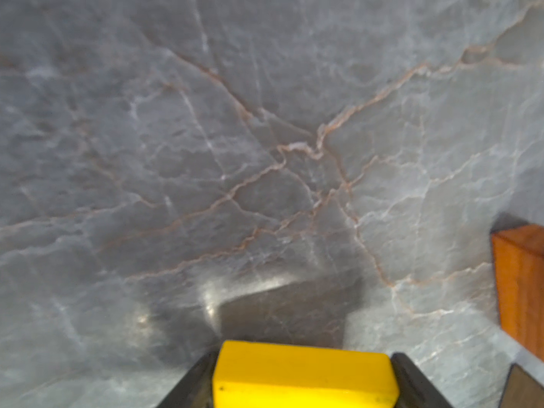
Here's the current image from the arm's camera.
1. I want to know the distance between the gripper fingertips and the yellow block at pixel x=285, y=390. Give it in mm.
approx 17 mm
